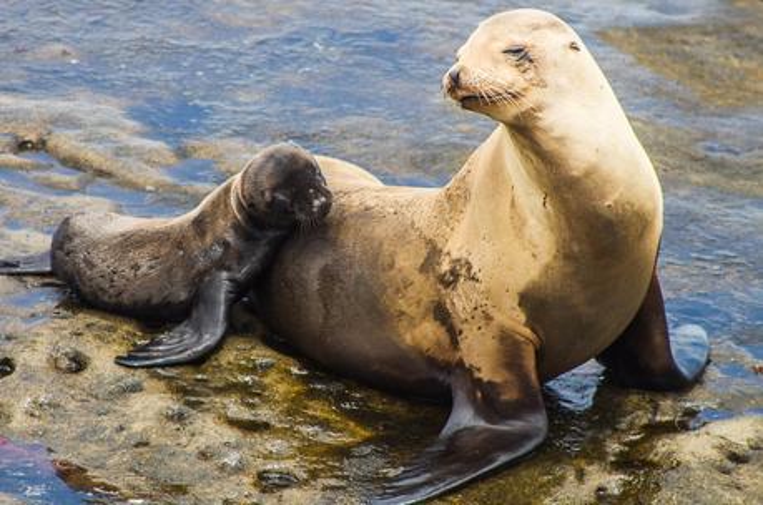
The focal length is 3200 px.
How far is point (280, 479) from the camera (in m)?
10.680
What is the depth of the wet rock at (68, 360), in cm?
1227.3
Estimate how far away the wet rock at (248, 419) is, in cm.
1159.4
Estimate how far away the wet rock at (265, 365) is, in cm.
1262.5
